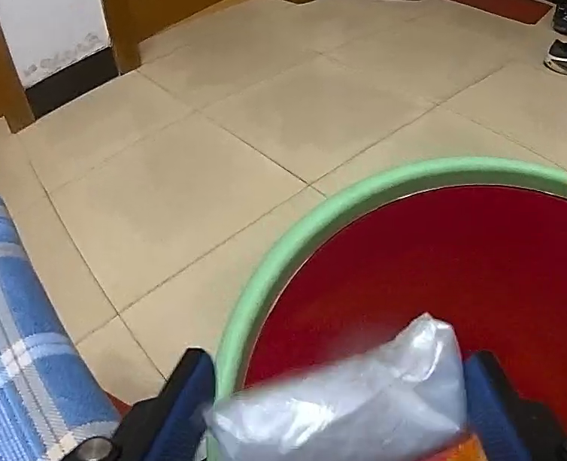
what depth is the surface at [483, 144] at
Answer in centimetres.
Around 110.6cm
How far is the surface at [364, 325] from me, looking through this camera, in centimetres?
Around 23.9cm
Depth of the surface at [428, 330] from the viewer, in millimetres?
Around 112mm
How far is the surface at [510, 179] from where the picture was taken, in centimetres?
Around 20.7cm
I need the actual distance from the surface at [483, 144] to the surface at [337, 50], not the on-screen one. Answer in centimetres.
Around 68.9cm
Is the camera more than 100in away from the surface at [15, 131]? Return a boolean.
False
